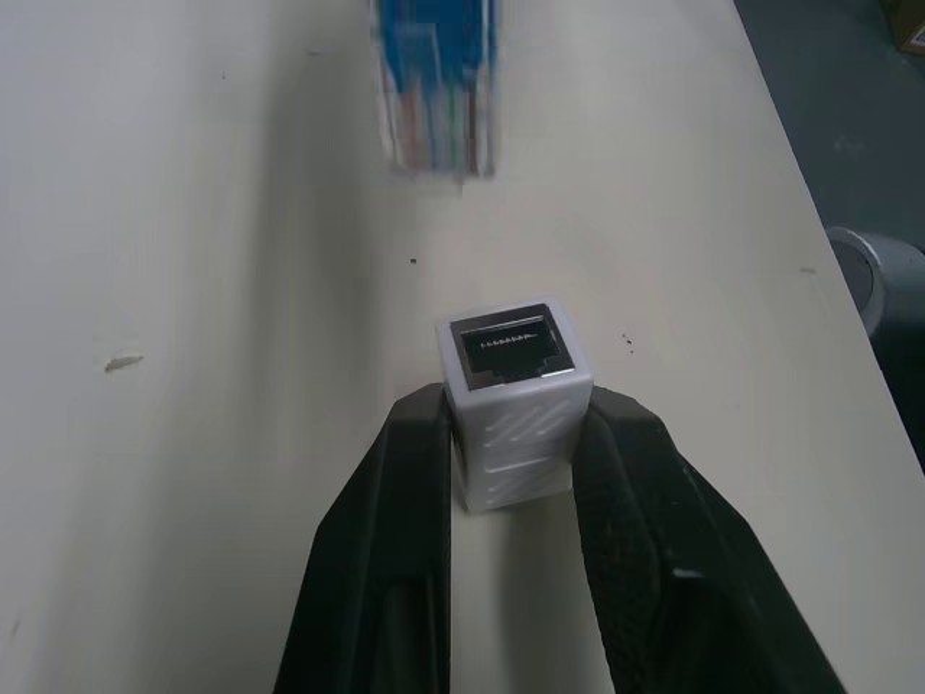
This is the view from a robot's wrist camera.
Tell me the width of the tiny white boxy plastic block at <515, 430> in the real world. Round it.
2 centimeters
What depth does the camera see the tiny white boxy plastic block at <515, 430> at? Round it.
9 centimeters
